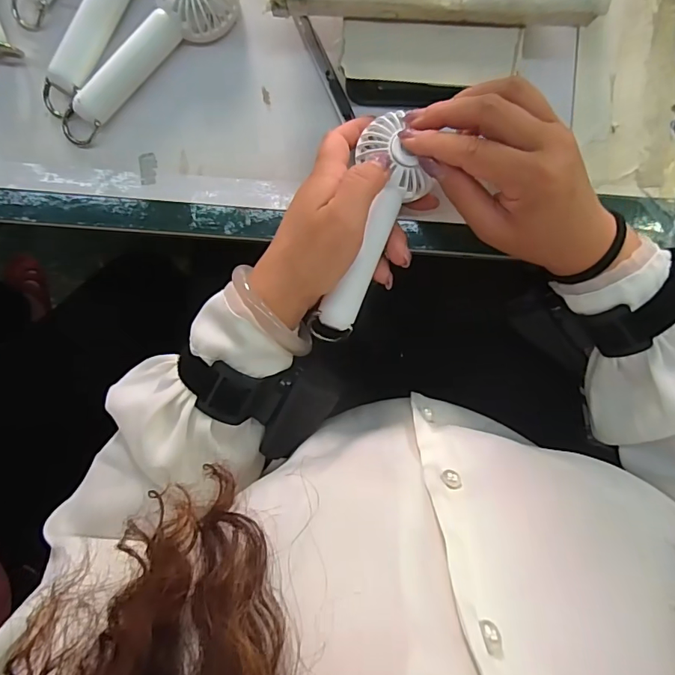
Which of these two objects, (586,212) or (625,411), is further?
(625,411)

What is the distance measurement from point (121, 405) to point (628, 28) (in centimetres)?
43.7

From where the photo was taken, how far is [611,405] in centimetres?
33.0

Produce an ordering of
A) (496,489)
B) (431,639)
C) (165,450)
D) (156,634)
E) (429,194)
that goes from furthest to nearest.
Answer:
(429,194) > (165,450) > (496,489) > (431,639) > (156,634)

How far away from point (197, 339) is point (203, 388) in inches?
1.20

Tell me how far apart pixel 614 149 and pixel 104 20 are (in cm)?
38.3

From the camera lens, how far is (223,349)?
0.896 ft

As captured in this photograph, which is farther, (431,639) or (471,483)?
(471,483)

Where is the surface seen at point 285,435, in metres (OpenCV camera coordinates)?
(-0.036, 0.062, 0.310)

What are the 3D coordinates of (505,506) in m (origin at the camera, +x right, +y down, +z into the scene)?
(0.080, 0.079, 0.237)

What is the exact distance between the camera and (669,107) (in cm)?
32.5

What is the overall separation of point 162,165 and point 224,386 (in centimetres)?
17.5

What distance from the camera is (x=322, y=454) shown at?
10.44 inches

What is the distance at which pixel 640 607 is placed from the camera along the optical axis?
0.20m

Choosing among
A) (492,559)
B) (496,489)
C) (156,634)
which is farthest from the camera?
(496,489)

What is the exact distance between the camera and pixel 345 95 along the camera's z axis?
0.32 m

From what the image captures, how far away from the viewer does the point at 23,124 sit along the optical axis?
32.3 cm

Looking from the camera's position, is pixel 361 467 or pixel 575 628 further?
pixel 361 467

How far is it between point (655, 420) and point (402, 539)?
190 millimetres

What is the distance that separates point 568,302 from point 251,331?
0.21 meters

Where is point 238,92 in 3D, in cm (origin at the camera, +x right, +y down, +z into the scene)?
(-7.5, -18.5, 32.3)

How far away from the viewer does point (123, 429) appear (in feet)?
0.95

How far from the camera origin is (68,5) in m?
0.31
